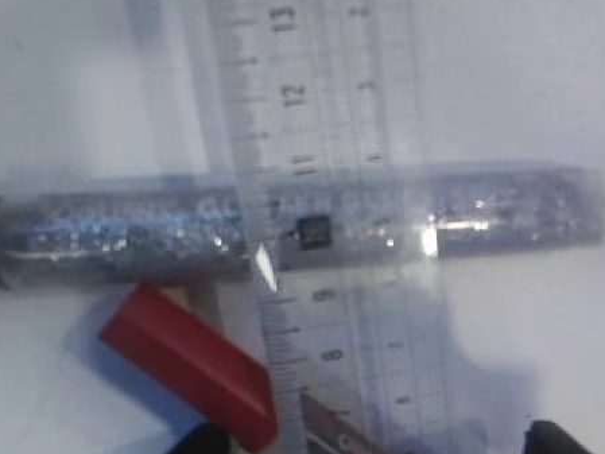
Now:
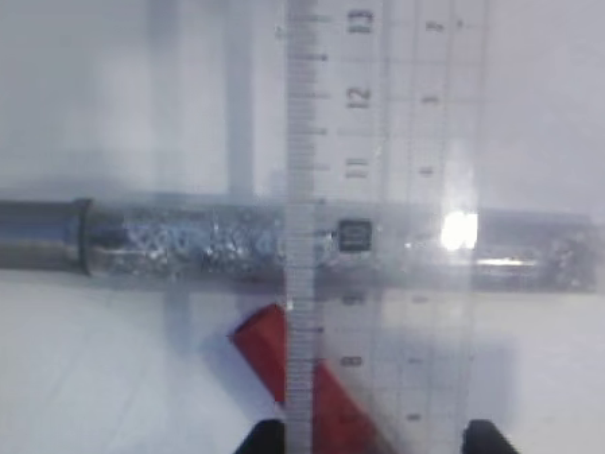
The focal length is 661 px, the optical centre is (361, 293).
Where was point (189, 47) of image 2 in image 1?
out of view
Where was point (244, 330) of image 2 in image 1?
moved
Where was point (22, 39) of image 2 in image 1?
out of view
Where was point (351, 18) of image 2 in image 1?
out of view
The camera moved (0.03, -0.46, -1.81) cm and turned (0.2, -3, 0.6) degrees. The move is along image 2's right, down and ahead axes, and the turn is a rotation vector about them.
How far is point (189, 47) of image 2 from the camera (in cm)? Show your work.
Match in image 1: out of view, so can't triangulate
Depth by eye: about 12.1 cm
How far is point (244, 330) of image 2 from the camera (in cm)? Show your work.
Match in image 1: it moved, so can't triangulate
Depth by eye: about 12.5 cm
